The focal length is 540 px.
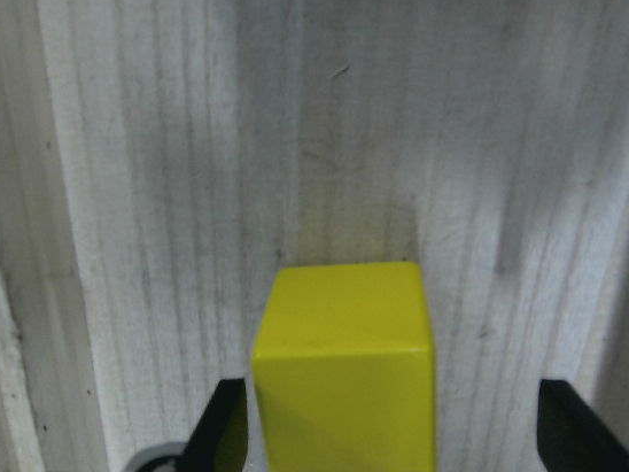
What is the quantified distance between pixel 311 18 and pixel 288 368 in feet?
0.329

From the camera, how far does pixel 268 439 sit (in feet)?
0.468

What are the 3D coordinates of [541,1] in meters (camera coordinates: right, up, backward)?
(0.066, 0.069, -0.152)

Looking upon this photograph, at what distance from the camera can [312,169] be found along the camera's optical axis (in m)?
0.176

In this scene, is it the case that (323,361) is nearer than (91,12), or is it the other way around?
(323,361)

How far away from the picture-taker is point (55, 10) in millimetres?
162

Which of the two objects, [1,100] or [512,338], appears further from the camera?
[512,338]

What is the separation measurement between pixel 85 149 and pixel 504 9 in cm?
13.8

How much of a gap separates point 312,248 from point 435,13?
0.085 m

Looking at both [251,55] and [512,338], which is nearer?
[251,55]

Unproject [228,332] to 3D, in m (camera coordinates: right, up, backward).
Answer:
(-0.032, -0.036, -0.203)

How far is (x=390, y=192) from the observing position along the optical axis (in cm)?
17.7

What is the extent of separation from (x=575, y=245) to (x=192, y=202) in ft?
0.433

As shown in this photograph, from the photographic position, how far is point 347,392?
0.136 metres

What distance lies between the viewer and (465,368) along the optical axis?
20.2cm

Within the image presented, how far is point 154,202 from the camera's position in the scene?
0.184m

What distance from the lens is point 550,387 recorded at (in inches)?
5.25

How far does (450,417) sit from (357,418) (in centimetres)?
8.8

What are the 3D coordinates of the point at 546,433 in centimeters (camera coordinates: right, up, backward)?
(5.9, -5.0, -13.4)

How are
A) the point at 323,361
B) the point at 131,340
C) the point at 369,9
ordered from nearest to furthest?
1. the point at 323,361
2. the point at 369,9
3. the point at 131,340

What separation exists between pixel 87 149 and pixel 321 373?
0.352 feet

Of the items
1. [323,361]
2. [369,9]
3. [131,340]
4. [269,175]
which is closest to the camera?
[323,361]

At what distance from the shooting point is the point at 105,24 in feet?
0.533
